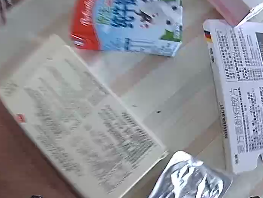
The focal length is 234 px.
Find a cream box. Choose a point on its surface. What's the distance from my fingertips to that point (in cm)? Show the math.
Where the fingertips would meet: at (144, 194), depth ~ 12.9 cm
Cream box: at (85, 120), depth ~ 19.1 cm
Forward = object depth - fingertip depth = 19.1 - 12.9 = 6.2 cm
Right of the fingertips ~ -4.8 cm
Down from the fingertips ~ -4.4 cm
Total distance = sqrt(forward**2 + right**2 + down**2) = sqrt(6.2**2 + (-4.8)**2 + (-4.4)**2) = 9.0 cm
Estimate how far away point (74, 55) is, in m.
0.195
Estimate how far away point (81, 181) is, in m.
0.189
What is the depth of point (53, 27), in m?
0.200
